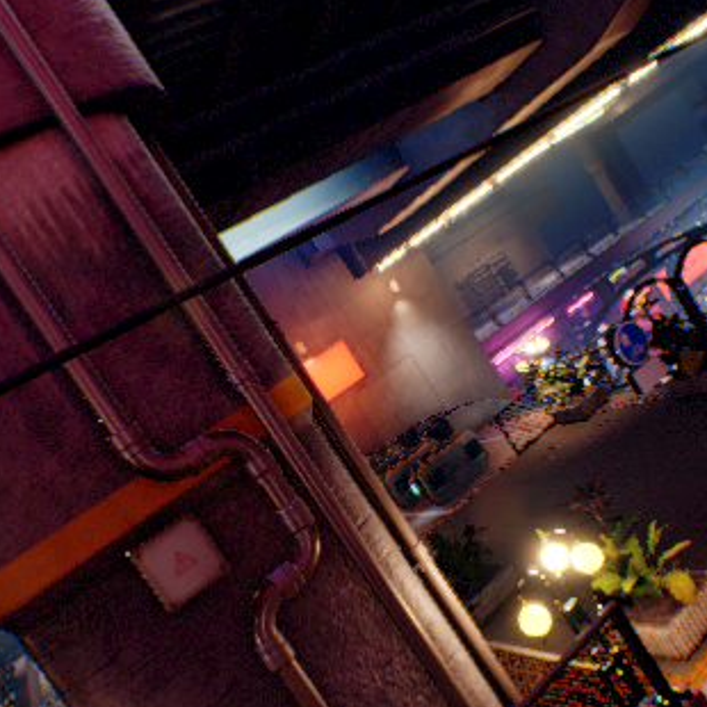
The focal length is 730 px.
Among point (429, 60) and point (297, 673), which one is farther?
point (429, 60)

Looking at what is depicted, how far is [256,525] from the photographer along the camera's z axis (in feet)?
20.5

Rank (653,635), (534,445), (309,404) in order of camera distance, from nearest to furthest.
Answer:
(309,404) < (653,635) < (534,445)

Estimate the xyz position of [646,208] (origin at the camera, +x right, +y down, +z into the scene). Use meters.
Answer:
(21.46, -10.29, 54.84)

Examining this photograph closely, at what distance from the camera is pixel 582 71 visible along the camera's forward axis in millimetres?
16445

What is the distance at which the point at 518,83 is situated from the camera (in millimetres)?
16036

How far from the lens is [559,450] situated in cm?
1658

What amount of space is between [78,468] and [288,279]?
2083cm

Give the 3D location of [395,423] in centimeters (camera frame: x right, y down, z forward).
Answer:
(154, 268, 2670)

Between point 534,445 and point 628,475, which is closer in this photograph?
point 628,475

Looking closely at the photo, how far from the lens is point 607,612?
549cm

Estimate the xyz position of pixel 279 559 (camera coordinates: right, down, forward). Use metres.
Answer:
(-0.65, 1.84, 6.26)

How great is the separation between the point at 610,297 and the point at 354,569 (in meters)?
29.0

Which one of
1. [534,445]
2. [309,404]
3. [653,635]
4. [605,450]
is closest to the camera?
[309,404]

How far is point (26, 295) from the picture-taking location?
221 inches

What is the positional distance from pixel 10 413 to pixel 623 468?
11138mm

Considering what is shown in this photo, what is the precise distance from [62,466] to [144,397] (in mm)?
850

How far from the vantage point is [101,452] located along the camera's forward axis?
229 inches

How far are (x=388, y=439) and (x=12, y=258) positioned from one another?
2151cm

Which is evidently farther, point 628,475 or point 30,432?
point 628,475

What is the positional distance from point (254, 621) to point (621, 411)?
42.1 feet

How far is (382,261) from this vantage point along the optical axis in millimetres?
25524

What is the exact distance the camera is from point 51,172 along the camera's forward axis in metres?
6.20
